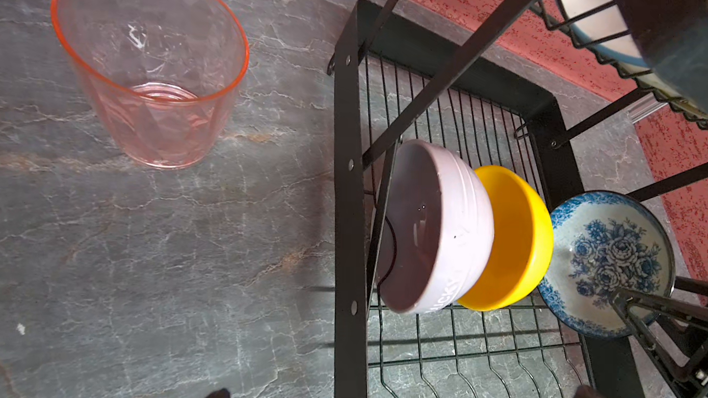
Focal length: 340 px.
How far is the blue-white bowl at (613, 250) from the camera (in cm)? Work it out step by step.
Real span ≈ 11.9 cm
Opposite edges: (597, 336), (622, 195)
Span in pixels = √((622 - 597)² + (336 - 195)²) = 143 px
Distance from the camera = focal length · real span / span in pixels = 340 · 11.9 / 143 = 28.3 cm
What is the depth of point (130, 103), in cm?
16.6
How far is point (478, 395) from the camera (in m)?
0.306
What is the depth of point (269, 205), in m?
0.268
